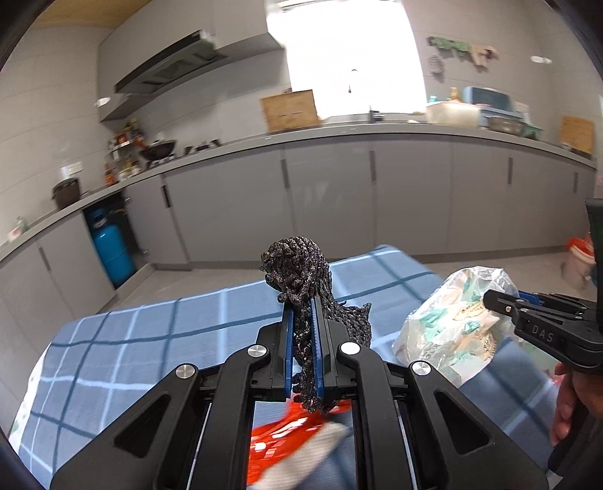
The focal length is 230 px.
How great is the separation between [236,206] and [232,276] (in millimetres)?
451

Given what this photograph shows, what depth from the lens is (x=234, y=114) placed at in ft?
5.02

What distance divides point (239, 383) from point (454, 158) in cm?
124.9

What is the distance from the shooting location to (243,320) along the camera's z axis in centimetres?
35.4

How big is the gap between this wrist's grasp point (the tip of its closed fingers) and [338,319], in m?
0.03

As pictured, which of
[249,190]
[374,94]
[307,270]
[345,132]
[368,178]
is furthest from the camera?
[374,94]

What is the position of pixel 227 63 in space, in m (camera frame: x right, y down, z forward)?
(-0.559, -1.429, 1.325)

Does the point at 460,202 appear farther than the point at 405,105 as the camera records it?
No

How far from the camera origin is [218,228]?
1.35m

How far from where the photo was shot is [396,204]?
3.561 feet

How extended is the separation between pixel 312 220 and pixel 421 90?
124.6 cm

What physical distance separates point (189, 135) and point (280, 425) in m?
2.07

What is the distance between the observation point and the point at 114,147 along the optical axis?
59.58 inches

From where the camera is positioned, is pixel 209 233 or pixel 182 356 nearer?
pixel 182 356

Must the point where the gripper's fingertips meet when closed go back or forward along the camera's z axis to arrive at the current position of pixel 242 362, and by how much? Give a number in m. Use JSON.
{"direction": "back", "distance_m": 0.062}

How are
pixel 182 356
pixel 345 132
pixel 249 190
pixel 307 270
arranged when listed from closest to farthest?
pixel 307 270
pixel 182 356
pixel 345 132
pixel 249 190

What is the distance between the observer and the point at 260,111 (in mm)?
1492

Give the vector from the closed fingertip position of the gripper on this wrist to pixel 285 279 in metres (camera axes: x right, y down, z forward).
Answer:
(-0.008, -0.015, 0.012)

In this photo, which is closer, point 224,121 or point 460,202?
point 460,202

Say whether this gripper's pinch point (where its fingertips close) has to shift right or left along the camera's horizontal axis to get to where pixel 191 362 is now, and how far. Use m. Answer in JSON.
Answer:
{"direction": "left", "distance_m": 0.157}

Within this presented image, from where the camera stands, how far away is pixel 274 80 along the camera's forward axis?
136.6cm

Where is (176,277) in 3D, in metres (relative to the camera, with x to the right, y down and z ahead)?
(-0.899, 0.220, 1.529)

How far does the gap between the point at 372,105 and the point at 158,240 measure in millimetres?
1762

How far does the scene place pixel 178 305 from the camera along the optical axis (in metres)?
0.41

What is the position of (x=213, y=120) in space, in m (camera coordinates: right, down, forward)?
(-0.682, -1.011, 1.572)

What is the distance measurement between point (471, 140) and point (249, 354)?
129.1 cm

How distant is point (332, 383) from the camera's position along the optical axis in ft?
0.21
